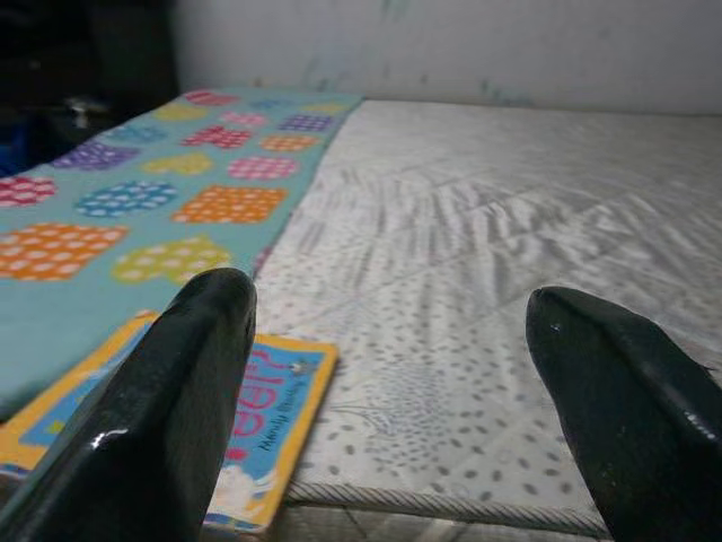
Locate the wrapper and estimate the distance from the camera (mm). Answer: I don't see the wrapper anywhere in the frame.
Point to a book. Answer: x=276, y=390
